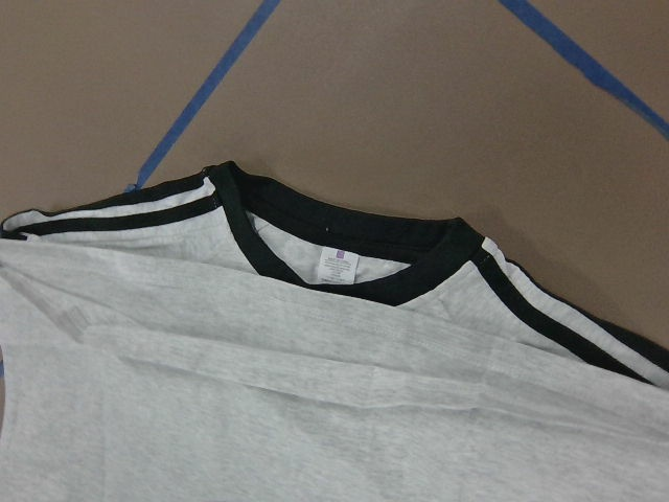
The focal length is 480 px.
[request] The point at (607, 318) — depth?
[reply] 28.3 cm
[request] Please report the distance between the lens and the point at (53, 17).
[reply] 37.5 cm
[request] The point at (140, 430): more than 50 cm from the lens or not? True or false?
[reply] false
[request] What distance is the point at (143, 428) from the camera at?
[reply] 36.4 cm
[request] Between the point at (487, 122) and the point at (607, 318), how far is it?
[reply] 13.5 cm
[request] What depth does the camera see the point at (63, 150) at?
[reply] 39.1 cm
